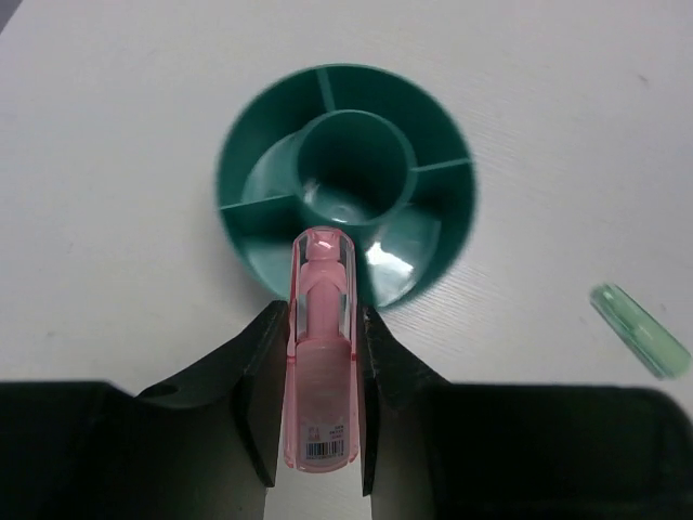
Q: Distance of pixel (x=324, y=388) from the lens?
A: Approximately 13.7cm.
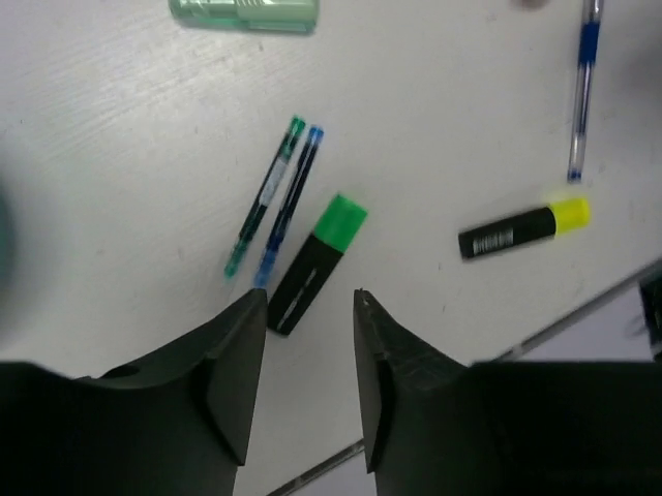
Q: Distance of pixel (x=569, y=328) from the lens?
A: Approximately 35.0cm.
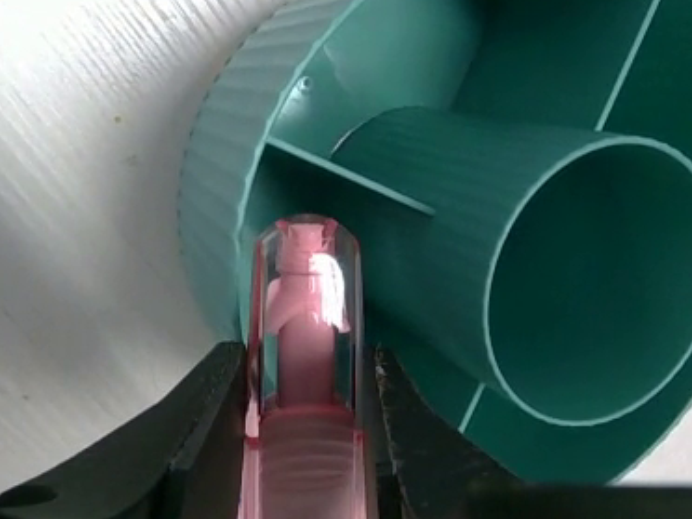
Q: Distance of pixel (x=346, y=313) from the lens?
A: Approximately 14.3cm.
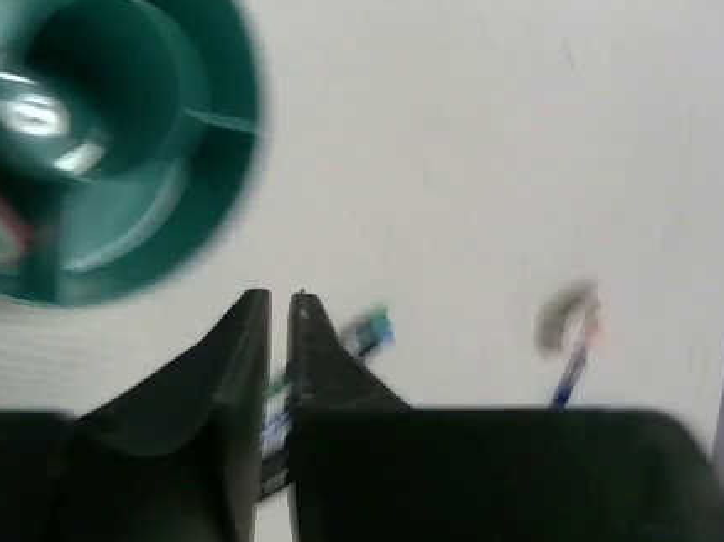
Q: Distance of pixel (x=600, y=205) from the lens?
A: Approximately 58.8cm.
